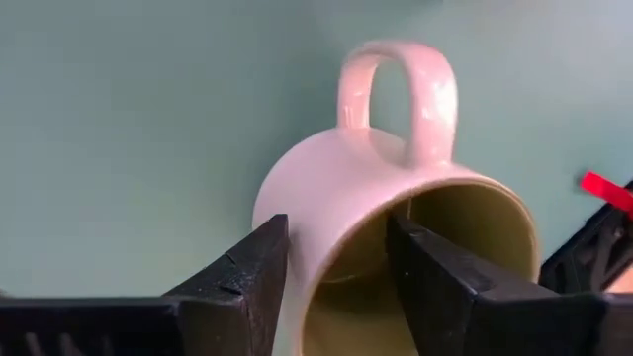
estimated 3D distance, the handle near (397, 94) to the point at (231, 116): 91 mm
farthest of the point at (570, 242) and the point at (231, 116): the point at (570, 242)
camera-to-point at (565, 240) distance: 250 mm
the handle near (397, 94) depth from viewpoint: 180 mm
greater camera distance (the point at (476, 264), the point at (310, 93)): the point at (310, 93)
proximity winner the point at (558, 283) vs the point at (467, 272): the point at (467, 272)
